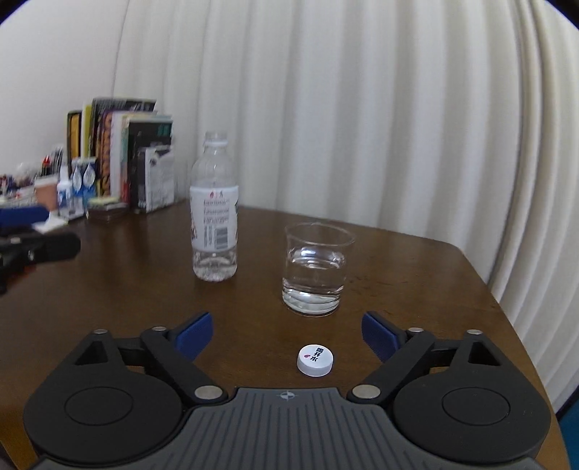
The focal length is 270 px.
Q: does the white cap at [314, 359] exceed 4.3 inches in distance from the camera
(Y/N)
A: Y
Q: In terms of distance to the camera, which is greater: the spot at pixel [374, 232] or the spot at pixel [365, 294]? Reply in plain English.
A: It's the spot at pixel [374, 232].
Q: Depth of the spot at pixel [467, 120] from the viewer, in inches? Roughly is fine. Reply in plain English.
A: The camera is 19 inches from the spot at pixel [467, 120].
